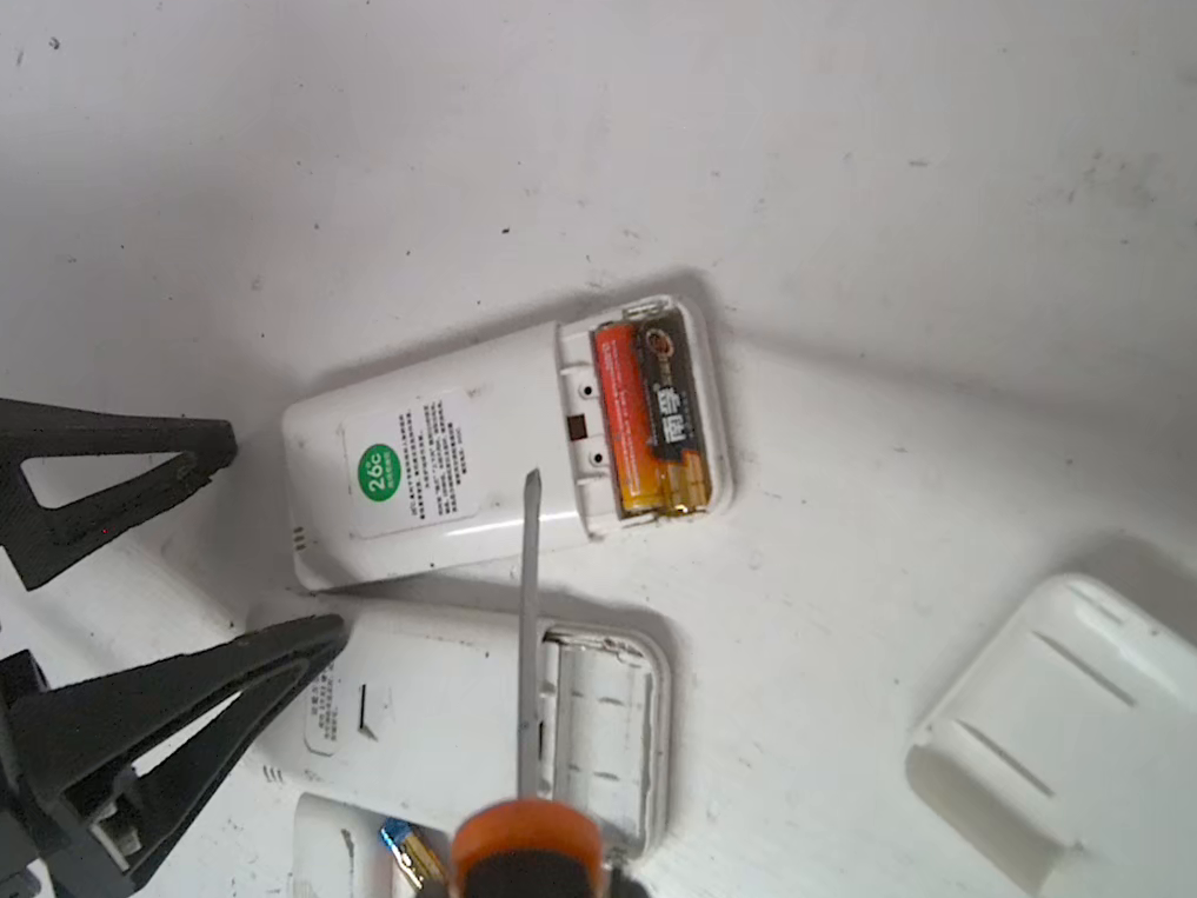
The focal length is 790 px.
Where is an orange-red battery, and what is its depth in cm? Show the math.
Pixel: (619, 339)
Edges: (612, 325), (644, 512)
Size in pixels = sqrt((644 - 612)^2 + (512 - 325)^2) = 190 px
Physical size: about 4.3 cm
Depth = focal length * physical size / size in pixels = 790 * 4.3 / 190 = 17.9 cm
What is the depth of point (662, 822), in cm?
19.5
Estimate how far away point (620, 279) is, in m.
0.209
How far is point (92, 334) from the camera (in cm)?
30.5
